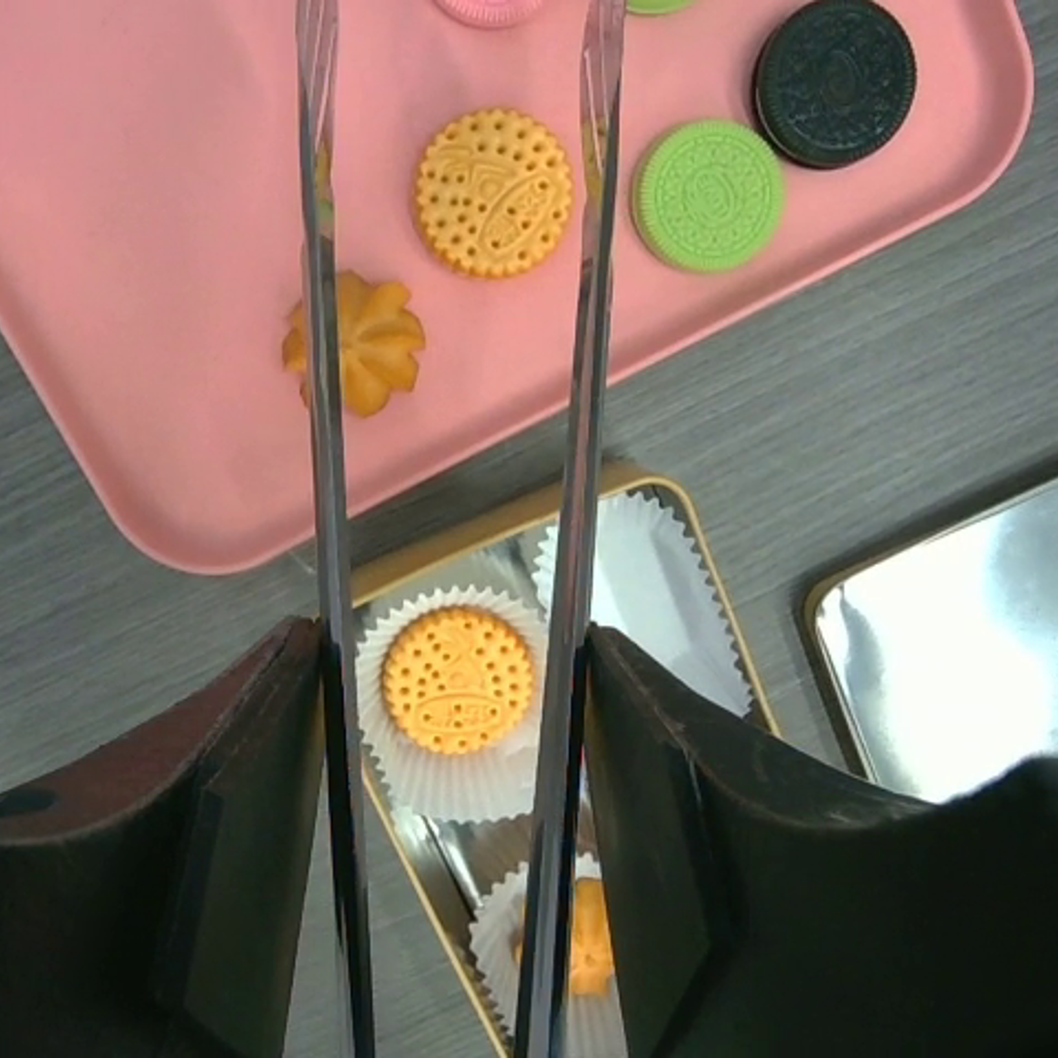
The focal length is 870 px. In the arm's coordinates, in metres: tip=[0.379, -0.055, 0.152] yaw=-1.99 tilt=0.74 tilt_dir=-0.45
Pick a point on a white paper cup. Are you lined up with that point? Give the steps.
White paper cup: pixel (472, 787)
Going straight down, the gripper lands at: (446, 542)
Error right in the picture: about 0.008 m
Error up in the picture: about -0.081 m
Picture right, in the arm's axes = (cos(yaw), sin(yaw)) = (cos(-1.99), sin(-1.99)) = (-0.407, -0.913)
Picture up, in the arm's axes = (-sin(yaw), cos(yaw)) = (0.913, -0.407)
Move = error right * picture right + error up * picture up = 0.008 * (-0.407, -0.913) + (-0.081) * (0.913, -0.407) = (-0.077, 0.026) m
Target = tip + move = (0.379, -0.055) + (-0.077, 0.026) = (0.302, -0.029) m
Distance to move = sqrt((-0.077)^2 + 0.026^2) = 0.081 m
Lined up (within 0.02 m)? 0.081 >= 0.02, so no
